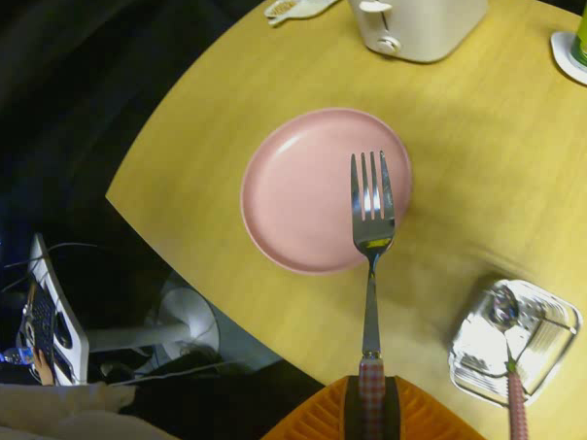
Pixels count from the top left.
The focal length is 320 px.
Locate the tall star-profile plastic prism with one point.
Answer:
No tall star-profile plastic prism in this image.
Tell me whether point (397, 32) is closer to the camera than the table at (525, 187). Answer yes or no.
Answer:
No.
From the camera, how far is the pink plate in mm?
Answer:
371 millimeters.
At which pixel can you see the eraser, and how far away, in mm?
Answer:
No eraser in view.
